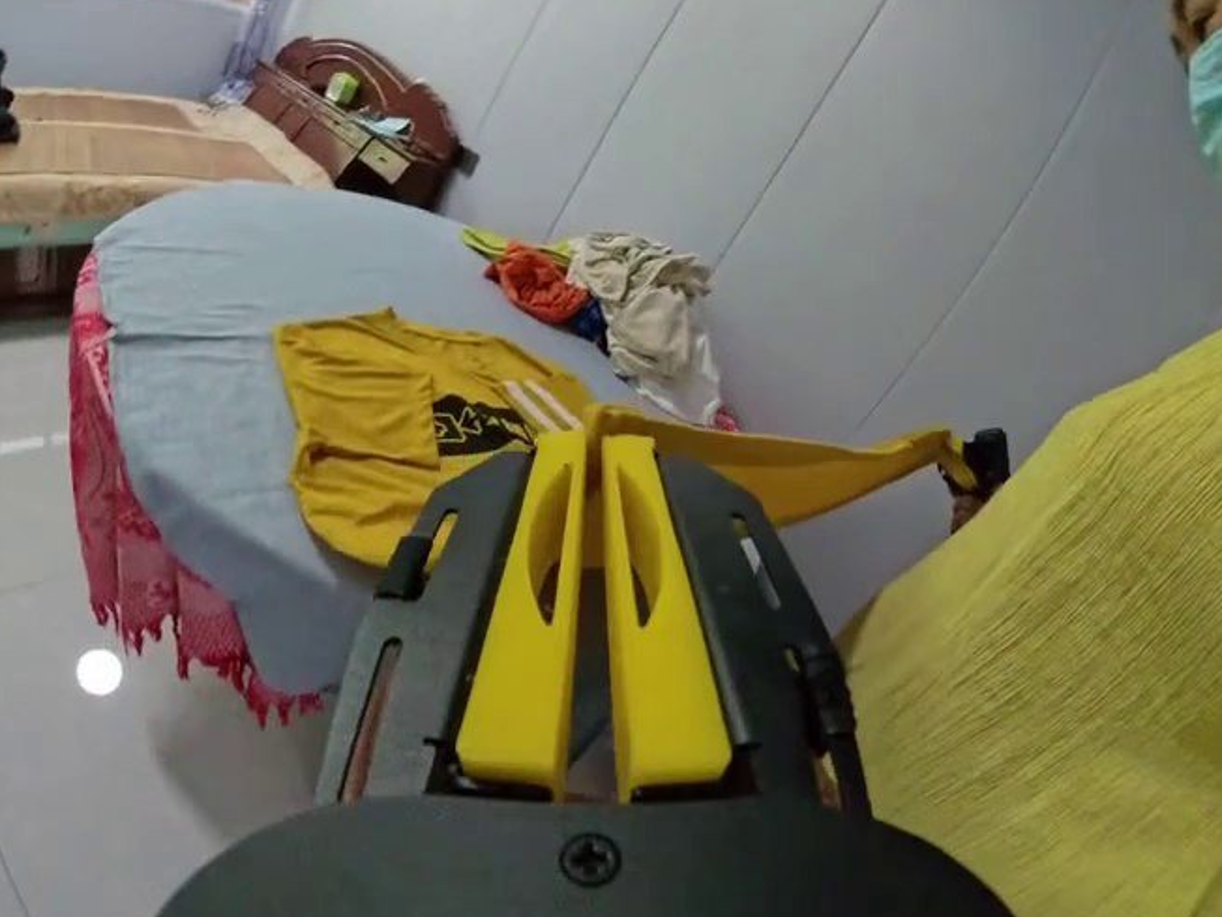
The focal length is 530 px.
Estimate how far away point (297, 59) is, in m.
2.68
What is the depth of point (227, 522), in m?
0.46
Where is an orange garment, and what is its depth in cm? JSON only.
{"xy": [529, 278], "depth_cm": 136.1}
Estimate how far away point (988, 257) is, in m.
1.19
